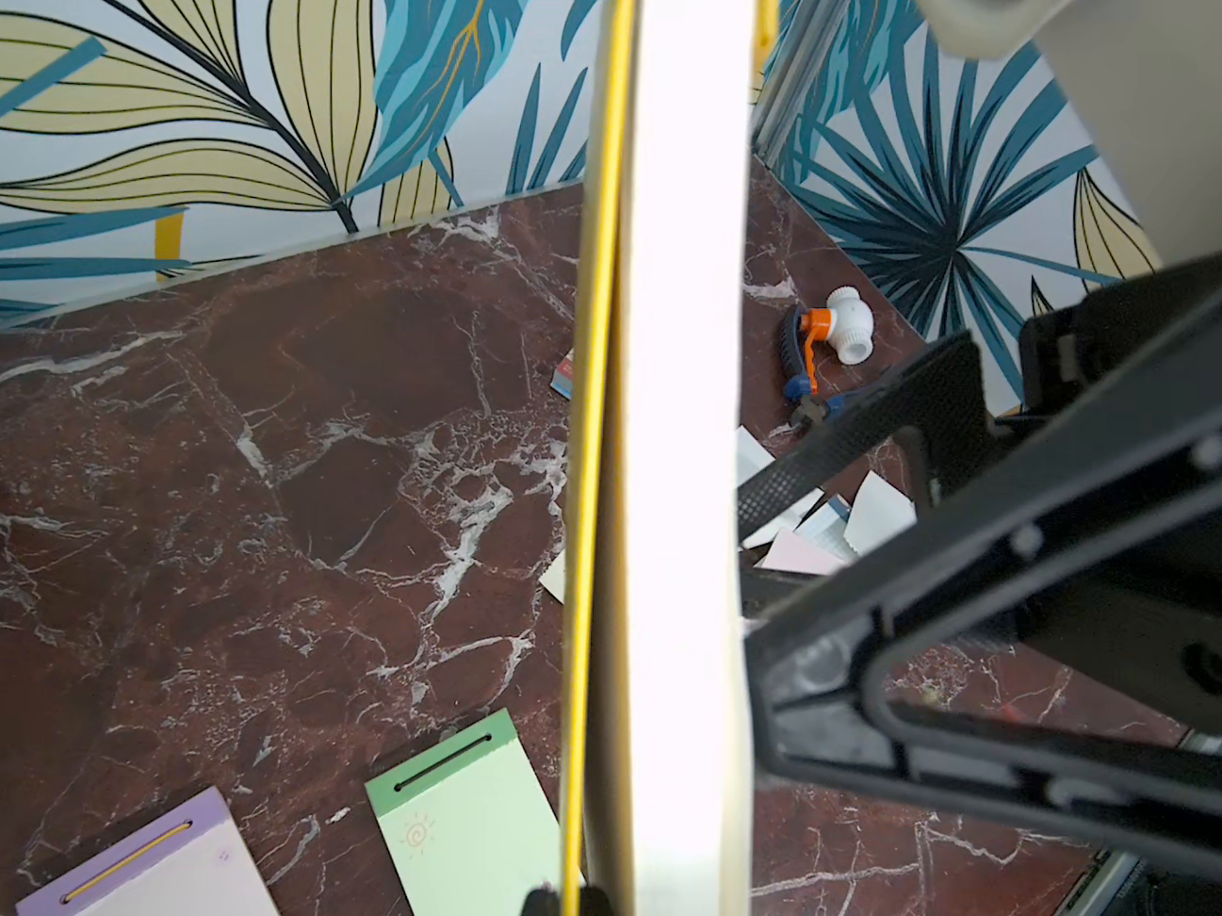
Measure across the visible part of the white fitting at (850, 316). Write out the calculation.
Physical size ≈ 7.5 cm
Edges: (850, 286), (850, 365)
Size in pixels = 365 − 286 = 79 px
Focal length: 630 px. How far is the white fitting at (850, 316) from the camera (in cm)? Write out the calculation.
Distance from the camera = focal length × physical size / size in pixels = 630 × 7.5 / 79 = 59.8 cm
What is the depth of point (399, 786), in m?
0.36
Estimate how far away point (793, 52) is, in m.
0.72
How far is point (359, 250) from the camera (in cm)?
55.2
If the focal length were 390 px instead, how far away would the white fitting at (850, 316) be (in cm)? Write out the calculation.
Distance from the camera = focal length × physical size / size in pixels = 390 × 7.5 / 79 = 37.0 cm
